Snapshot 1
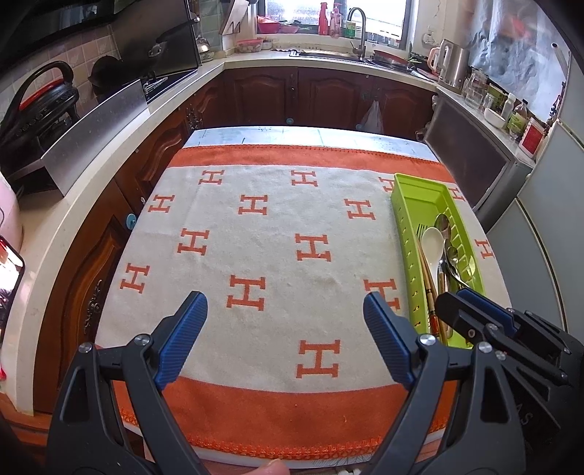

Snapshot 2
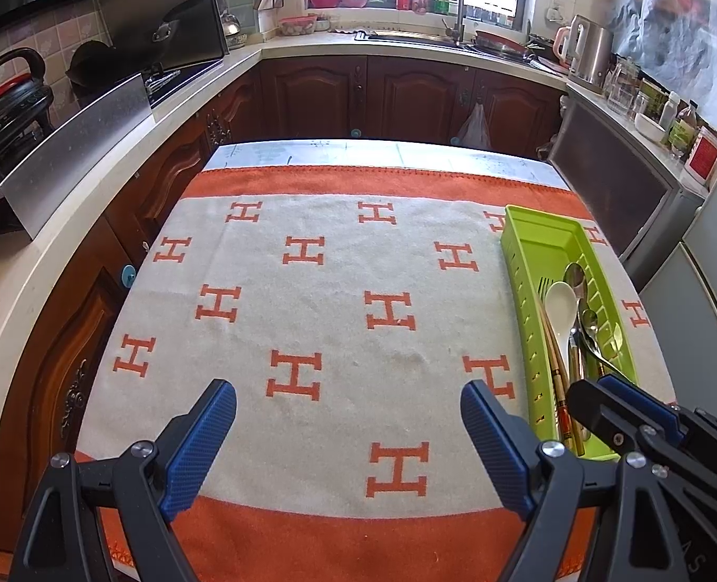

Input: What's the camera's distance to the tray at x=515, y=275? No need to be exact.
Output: Around 13 in.
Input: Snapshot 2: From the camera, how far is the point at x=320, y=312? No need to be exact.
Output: Around 12 in.
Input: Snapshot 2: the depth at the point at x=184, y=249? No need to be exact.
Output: It's 14 in away.
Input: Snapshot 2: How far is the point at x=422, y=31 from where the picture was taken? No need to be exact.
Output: The depth is 43 in.
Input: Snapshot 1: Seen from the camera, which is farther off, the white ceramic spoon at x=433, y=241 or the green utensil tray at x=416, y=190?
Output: It's the green utensil tray.
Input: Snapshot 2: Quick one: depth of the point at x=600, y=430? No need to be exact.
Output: Somewhere near 4 in.
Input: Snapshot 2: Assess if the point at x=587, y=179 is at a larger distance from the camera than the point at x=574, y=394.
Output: yes
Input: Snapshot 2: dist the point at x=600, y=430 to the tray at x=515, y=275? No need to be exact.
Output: About 10 in, straight-line.
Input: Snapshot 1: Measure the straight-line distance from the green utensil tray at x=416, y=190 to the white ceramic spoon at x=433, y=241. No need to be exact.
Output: Around 5 in, point to point.
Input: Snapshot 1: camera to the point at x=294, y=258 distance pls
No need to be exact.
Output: Estimated at 12 in.
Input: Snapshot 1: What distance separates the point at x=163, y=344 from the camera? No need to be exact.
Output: Its depth is about 3 in.
